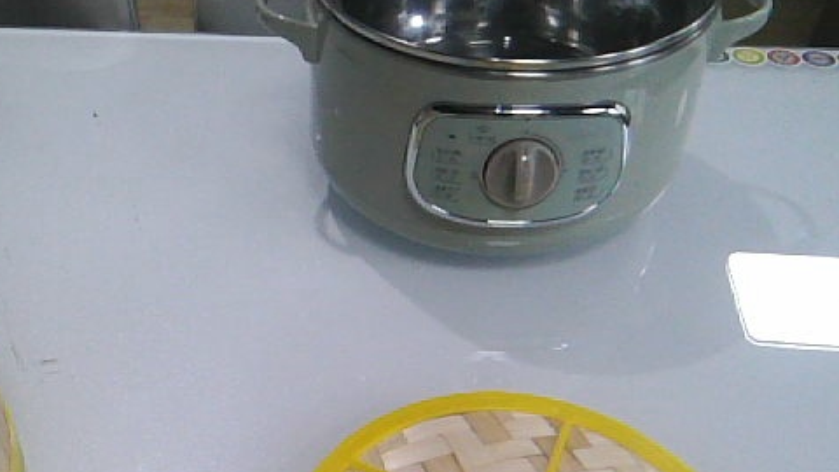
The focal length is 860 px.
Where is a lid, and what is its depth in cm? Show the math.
Location: (654, 14)
Edges: (338, 18), (710, 18)
Size in pixels = 710 - 338 = 372 px
Actual size ~ 19.9 cm
Distance from the camera = focal length * actual size / size in pixels = 860 * 19.9 / 372 = 46.0 cm
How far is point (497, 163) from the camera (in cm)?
46.6
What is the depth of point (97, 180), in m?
0.62
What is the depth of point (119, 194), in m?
0.61
